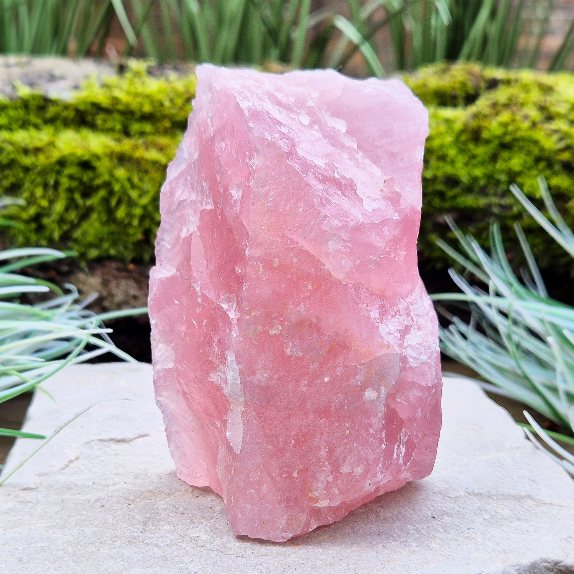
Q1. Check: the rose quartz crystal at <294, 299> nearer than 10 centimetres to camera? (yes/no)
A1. no

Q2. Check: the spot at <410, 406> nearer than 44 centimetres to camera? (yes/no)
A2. yes

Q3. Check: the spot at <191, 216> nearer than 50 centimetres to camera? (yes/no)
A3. yes

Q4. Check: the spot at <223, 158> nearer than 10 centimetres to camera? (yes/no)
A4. no

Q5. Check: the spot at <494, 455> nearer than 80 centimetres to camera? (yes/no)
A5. yes

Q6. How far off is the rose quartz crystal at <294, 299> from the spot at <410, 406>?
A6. I'd say 50 millimetres.

